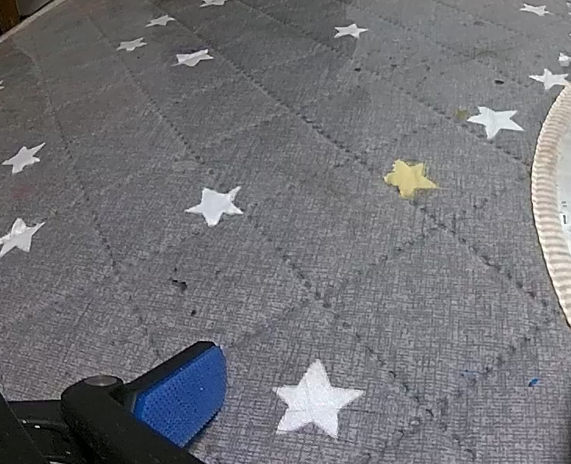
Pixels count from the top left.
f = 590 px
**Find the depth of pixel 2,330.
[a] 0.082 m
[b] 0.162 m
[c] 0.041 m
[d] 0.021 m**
[b]

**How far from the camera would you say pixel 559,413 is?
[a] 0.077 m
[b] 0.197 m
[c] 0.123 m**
[c]

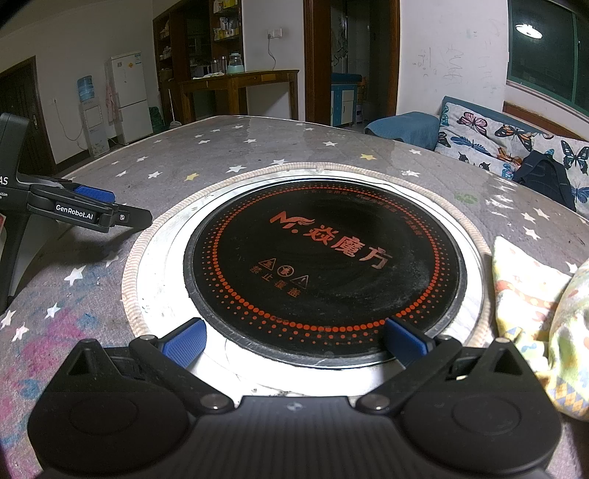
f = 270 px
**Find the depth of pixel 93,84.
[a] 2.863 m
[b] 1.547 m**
[a]

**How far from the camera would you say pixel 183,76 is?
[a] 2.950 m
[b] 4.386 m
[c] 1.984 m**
[a]

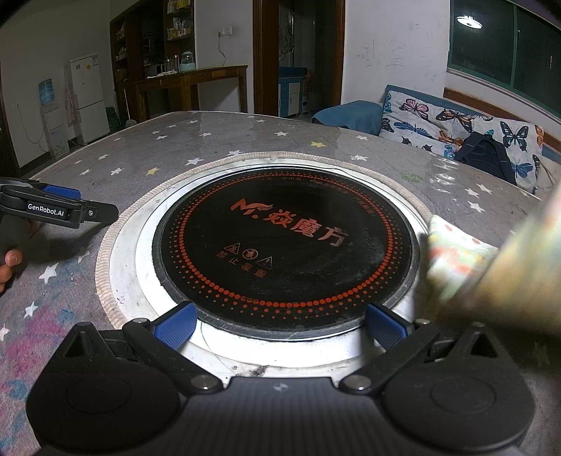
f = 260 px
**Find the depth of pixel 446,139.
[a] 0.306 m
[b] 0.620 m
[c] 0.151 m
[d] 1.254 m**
[d]

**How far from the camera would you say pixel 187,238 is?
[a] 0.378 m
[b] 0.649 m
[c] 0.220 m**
[c]

